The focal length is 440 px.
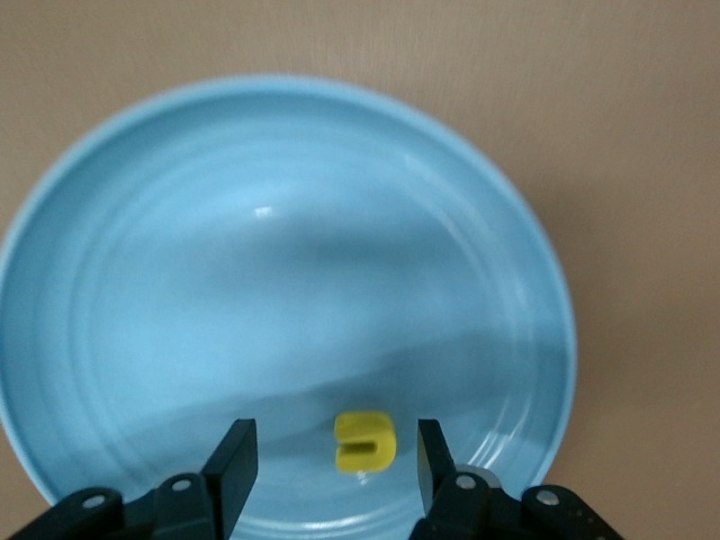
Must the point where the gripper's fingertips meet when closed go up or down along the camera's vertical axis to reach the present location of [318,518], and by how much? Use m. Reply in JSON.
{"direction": "down", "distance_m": 0.040}

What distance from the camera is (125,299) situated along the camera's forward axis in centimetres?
16.0

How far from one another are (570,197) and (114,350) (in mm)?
179

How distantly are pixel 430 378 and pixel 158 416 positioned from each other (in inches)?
4.27

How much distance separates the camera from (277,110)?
134 mm

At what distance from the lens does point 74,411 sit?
16.3cm

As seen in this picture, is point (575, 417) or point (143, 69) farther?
point (575, 417)

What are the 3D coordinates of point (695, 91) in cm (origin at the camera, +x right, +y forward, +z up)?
(11.4, 14.8, 6.3)

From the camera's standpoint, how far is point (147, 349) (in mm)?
165

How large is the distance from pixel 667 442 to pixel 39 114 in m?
0.273

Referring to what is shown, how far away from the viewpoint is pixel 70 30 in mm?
142

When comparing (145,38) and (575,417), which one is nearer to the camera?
(145,38)

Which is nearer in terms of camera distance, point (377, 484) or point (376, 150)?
point (376, 150)

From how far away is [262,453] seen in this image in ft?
0.577

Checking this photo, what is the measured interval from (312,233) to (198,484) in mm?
85

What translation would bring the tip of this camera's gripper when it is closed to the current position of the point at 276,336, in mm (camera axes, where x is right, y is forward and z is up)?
(-23, 1, 39)

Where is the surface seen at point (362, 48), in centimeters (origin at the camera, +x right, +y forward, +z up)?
(0.0, 14.4, 7.5)

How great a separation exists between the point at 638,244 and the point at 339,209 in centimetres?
11.2

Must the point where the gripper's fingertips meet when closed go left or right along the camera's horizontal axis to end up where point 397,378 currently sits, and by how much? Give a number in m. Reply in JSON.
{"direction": "right", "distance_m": 0.024}

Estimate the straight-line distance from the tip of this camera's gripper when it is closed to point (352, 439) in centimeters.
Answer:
0.7

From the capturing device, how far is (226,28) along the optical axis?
0.143m

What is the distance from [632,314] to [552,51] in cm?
10.2

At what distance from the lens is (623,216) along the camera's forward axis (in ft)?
0.521

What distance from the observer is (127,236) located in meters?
0.152

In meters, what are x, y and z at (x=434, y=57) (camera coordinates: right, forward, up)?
(0.024, 0.145, 0.073)
